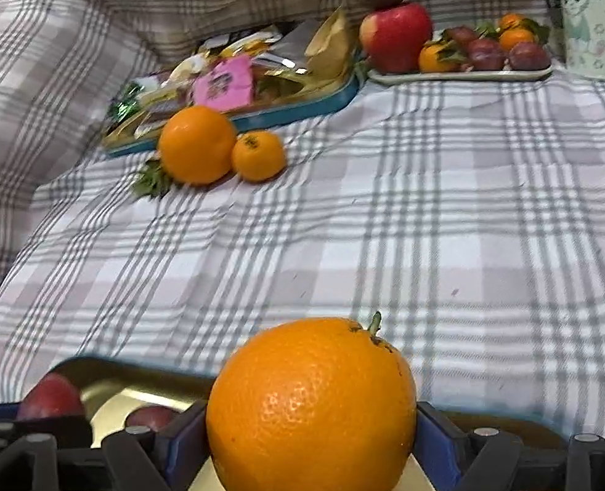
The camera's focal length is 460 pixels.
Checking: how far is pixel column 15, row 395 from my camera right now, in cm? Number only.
29.8
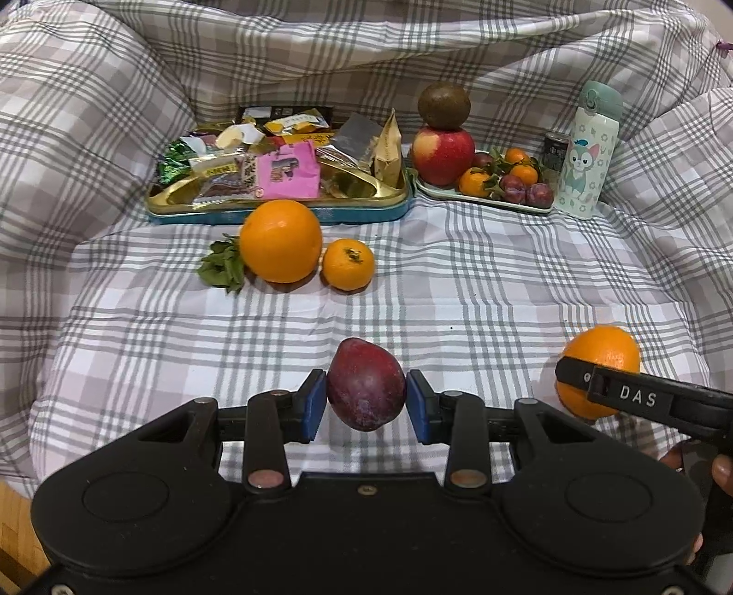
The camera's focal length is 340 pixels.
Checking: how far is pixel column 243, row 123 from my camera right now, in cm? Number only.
39.5
